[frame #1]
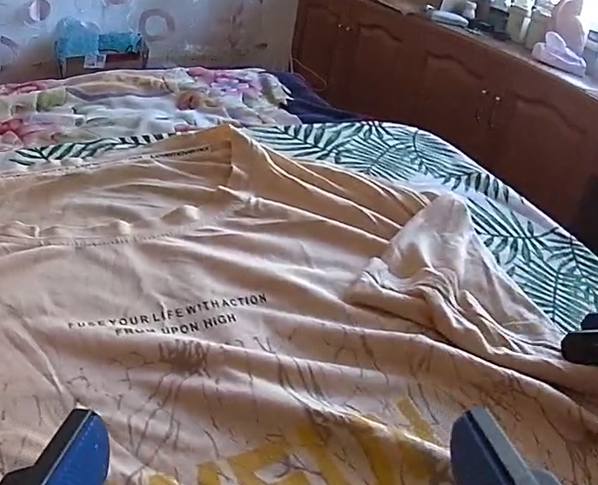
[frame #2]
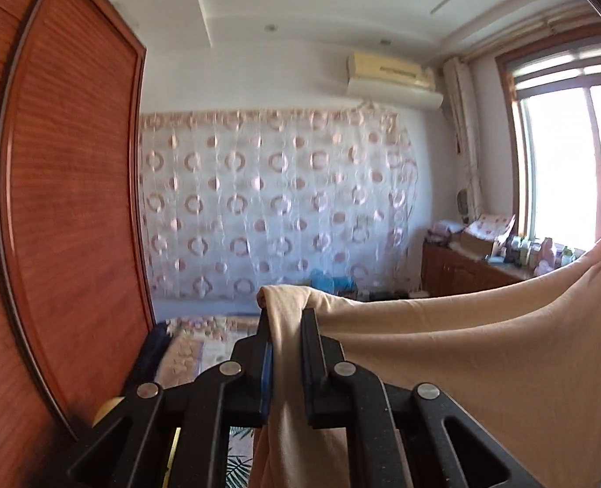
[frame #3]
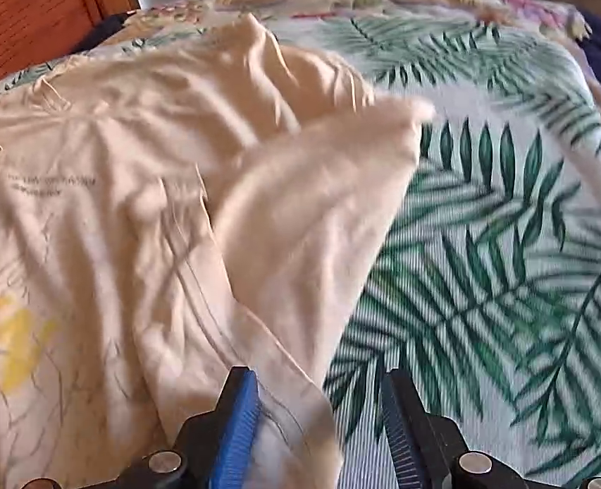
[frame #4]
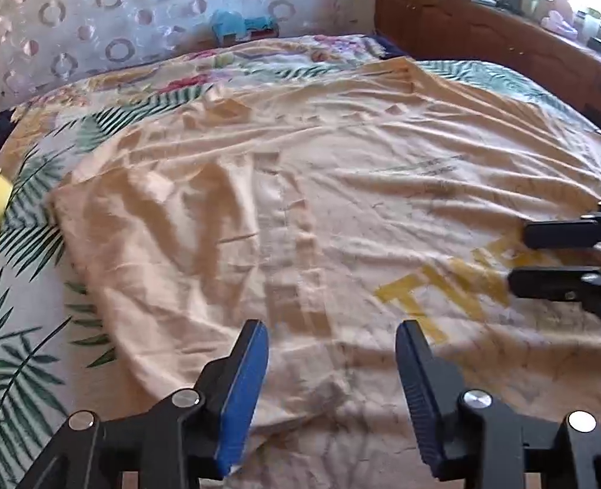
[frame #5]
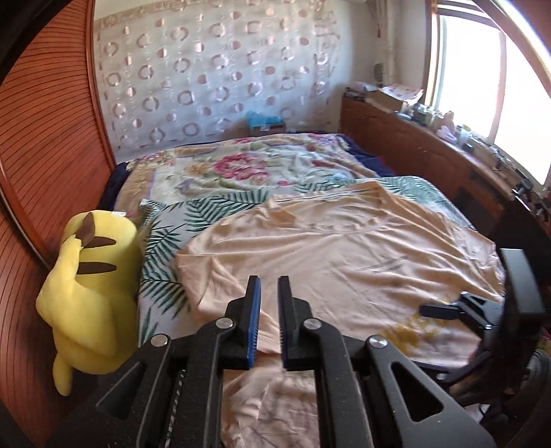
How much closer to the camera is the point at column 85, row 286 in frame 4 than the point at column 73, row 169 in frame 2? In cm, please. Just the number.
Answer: 33.6
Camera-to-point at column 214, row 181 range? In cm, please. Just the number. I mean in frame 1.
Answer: 37.7
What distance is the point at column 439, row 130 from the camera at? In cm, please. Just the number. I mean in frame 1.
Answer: 167.8
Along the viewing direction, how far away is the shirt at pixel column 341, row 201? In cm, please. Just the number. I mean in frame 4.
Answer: 23.8
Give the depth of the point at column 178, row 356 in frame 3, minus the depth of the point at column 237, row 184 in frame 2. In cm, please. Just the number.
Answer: -170.3
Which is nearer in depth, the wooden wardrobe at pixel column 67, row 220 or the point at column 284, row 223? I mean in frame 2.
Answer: wooden wardrobe at pixel column 67, row 220
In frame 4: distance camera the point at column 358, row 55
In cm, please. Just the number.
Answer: 117.4
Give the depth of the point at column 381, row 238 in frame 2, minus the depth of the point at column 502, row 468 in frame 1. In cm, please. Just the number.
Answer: 200.9
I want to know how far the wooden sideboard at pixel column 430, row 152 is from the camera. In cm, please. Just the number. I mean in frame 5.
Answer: 111.0
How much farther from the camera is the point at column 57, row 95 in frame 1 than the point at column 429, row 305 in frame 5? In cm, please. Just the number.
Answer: 93.4
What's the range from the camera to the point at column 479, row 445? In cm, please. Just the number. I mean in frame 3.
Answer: 12.6
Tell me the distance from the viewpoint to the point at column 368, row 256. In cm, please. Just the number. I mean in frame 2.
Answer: 210.8
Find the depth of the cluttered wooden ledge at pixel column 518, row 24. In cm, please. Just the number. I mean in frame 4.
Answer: 112.7
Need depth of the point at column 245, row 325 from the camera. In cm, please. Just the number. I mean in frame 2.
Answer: 125.9
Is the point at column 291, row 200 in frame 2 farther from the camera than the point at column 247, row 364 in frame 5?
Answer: Yes.
